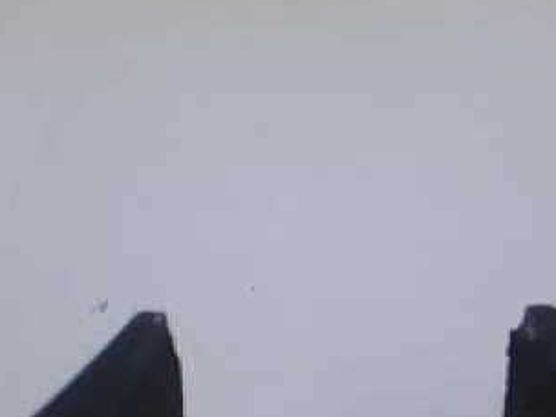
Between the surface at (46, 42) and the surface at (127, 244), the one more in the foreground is the surface at (127, 244).
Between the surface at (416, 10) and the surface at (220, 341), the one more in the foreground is the surface at (220, 341).
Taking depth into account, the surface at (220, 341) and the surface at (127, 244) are 6.9 cm apart.
